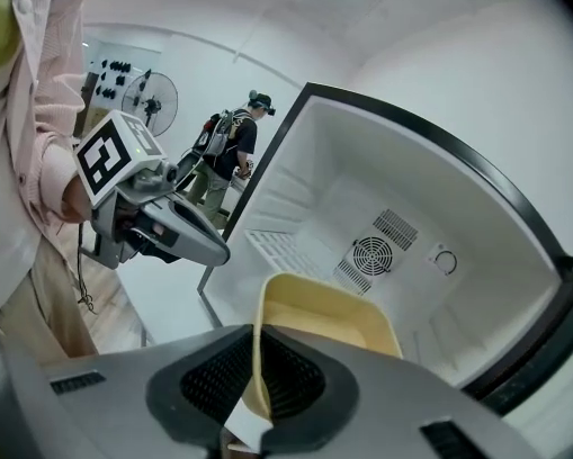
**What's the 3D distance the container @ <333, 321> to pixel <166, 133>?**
About 270.3 centimeters

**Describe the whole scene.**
A gripper with black jaws holds a yellow container in front of an open, white-lined compartment with a round vent and a dial. On the left, someone in a pink sleeve holds another gripper device with a black and white marker on it. Behind them, a person with a backpack and headgear stands near a large fan in a white room.

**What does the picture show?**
A wrist or gripper camera view shows a yellow container held in front of an open white box-like compartment, with people nearby.

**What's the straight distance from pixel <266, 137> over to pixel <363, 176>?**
About 214.9 centimeters

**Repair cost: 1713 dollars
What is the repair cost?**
1713 dollars

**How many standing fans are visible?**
One fan

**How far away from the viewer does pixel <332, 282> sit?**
About 39.1 centimeters

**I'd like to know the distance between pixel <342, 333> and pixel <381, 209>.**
About 27.8 centimeters

